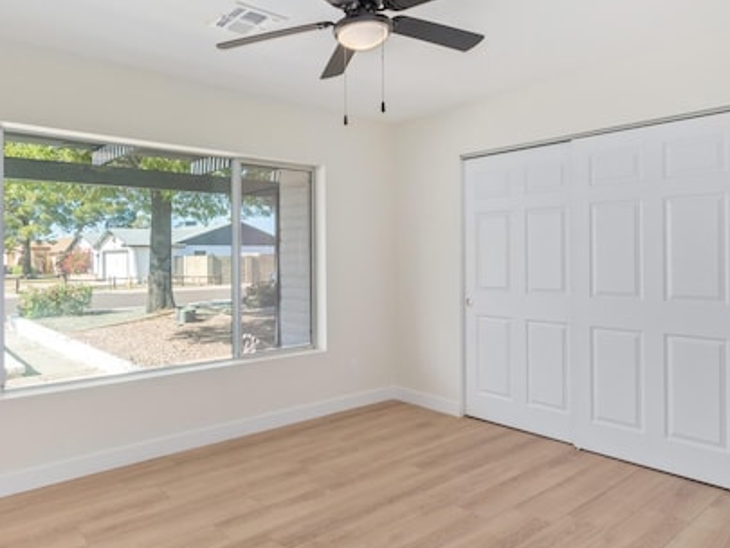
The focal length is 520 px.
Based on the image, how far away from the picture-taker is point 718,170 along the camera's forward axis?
11.6ft

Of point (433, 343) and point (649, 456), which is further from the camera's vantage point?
point (433, 343)

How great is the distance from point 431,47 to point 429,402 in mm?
3128

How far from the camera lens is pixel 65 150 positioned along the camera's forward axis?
3.21m

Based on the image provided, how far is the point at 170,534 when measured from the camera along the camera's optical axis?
260 cm

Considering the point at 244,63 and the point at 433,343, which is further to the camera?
the point at 433,343

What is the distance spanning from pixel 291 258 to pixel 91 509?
2.49 metres

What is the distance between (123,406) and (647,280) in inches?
143

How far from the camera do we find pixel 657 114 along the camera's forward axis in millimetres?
3671

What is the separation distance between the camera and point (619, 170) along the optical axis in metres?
3.92

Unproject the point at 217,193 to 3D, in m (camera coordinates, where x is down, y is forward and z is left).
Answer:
(-0.65, 4.06, 1.21)

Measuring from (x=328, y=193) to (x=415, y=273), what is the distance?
3.82 feet

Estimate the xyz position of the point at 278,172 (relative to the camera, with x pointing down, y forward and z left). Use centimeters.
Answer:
(-90, 448, 78)

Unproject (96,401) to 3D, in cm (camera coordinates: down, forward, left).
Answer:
(85, 327, 179)

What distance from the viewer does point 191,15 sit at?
8.93 ft

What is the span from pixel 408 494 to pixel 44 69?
11.3 ft

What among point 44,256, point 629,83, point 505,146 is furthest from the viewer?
point 505,146

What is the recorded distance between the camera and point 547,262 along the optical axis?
4.35 metres

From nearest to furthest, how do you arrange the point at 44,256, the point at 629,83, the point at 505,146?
the point at 44,256, the point at 629,83, the point at 505,146

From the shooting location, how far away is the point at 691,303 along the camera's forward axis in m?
3.66

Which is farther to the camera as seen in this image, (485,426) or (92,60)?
(485,426)

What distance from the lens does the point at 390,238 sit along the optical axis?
17.4ft

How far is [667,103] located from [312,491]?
331cm
